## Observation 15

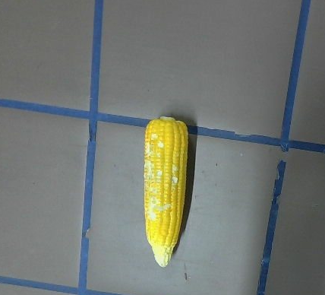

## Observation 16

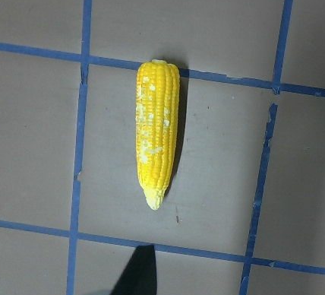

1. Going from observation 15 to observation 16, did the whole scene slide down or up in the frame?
up
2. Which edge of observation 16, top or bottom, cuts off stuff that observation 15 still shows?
top
